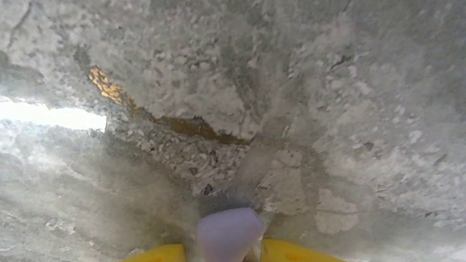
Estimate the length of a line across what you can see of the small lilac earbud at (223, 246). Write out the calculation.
Actual size ≈ 1.3 cm
Endpoints: (199, 246), (252, 248)
Size in the image = √((252 − 199)² + (248 − 246)²) = 53 px
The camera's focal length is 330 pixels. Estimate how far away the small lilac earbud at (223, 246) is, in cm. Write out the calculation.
Distance from the camera = focal length × actual size ÷ size in the image = 330 × 1.3 ÷ 53 = 8.1 cm
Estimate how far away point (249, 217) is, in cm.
8.1
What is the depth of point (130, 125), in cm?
7.1
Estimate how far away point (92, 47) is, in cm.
6.2
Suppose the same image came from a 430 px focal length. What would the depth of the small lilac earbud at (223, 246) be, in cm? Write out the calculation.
Distance from the camera = focal length × actual size ÷ size in the image = 430 × 1.3 ÷ 53 = 10.5 cm
